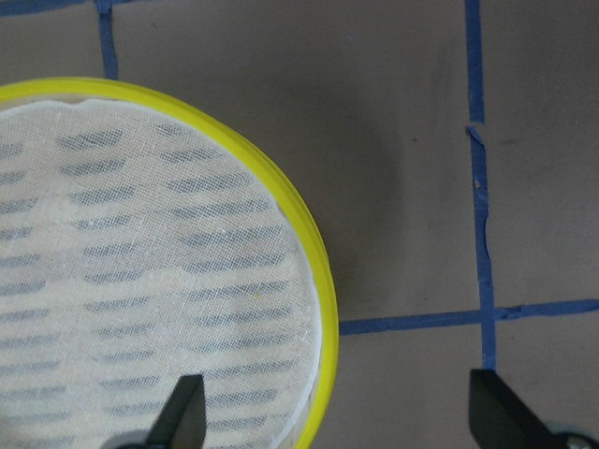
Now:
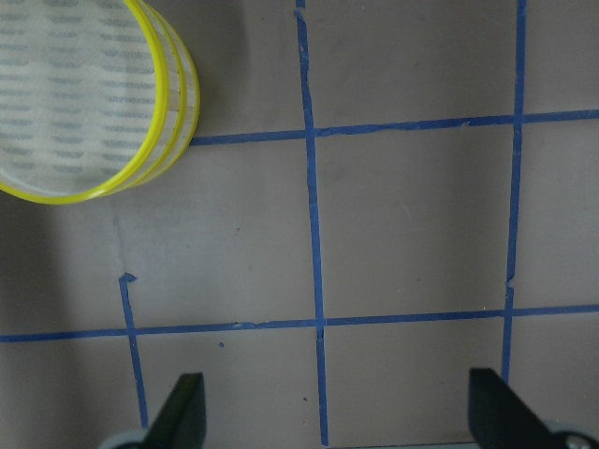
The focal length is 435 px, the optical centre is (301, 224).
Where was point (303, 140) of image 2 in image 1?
[477, 326]
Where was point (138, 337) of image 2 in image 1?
out of view
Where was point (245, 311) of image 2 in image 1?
out of view
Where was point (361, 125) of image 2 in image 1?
[571, 301]
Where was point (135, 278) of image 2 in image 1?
out of view
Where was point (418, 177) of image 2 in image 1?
out of view
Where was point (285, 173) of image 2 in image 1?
[446, 378]
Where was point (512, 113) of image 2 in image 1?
out of view
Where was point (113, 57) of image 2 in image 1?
[193, 239]
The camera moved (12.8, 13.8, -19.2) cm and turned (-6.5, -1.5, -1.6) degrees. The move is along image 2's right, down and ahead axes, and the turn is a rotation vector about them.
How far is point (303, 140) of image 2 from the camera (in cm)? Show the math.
Same point in image 1: (477, 326)
Lens distortion: small
With the camera's turn undone = (477, 326) rotated by (6.5, 1.5, 1.6) degrees = (484, 281)
Shift in x = 484 - 303 = 181 px
Pixels from centre = 484 - 301 = 183 px
Depth = (focal length * move right - pixels from centre * move ahead) / shift = (435 * 12.8 - 183 * (-19.2)) / 181 = (5568 - (-3513.6)) / 181 = 9081.6 / 181 = 50.2 cm
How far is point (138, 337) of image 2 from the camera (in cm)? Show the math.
Same point in image 1: out of view, so can't triangulate
Estimated depth ~ 56.8 cm
